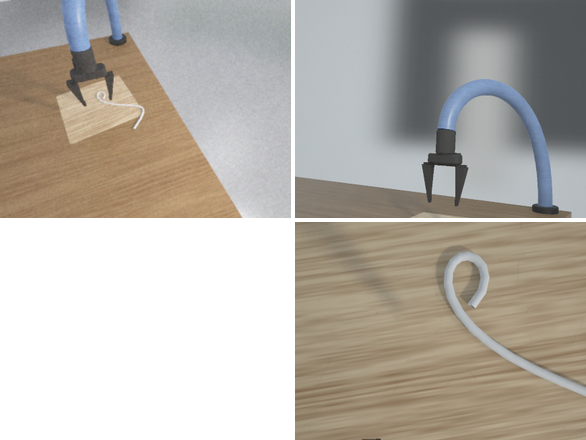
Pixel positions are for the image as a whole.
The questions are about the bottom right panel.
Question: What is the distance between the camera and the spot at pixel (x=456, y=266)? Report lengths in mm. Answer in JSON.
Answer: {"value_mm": 170}

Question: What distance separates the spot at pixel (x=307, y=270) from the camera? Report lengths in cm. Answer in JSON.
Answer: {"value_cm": 16.7}

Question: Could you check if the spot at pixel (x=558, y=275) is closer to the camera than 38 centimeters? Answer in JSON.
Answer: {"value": true}

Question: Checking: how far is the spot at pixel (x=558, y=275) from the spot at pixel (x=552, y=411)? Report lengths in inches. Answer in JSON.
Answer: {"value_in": 4.1}

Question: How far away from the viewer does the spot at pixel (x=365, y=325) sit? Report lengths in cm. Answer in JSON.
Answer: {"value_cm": 16.8}

